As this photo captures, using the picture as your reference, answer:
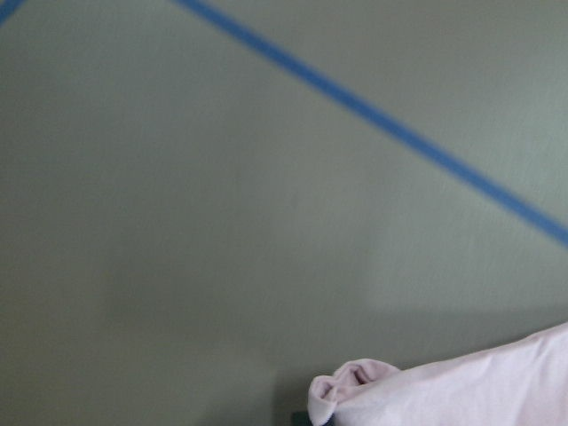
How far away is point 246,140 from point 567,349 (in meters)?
0.212

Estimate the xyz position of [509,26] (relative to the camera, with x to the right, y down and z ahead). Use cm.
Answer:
(15.5, -13.0, 28.2)

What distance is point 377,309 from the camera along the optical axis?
0.220 m

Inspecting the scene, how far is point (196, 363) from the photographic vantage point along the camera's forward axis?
0.680ft

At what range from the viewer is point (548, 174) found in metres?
0.252

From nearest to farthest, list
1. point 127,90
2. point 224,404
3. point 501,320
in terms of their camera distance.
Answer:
point 224,404 < point 501,320 < point 127,90

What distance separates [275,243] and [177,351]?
0.075 metres

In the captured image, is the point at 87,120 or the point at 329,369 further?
the point at 87,120

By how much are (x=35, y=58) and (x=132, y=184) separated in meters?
0.104

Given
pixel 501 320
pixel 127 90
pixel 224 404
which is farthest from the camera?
pixel 127 90

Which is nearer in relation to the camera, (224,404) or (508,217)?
(224,404)

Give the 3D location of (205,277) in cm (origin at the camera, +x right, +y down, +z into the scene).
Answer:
(-4.2, 3.3, 22.0)

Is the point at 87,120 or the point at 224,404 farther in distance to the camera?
the point at 87,120

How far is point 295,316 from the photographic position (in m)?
0.217

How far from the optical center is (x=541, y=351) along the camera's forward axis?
22.1cm

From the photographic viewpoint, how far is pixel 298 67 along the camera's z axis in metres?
0.260

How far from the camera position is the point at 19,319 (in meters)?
0.207

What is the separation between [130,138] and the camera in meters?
0.239

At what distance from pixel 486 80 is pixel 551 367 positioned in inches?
6.94

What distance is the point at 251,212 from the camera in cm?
23.1

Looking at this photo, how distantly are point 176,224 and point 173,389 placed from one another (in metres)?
0.084

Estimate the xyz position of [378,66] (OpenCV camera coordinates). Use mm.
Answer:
(60, -96, 265)

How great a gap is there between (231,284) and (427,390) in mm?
114
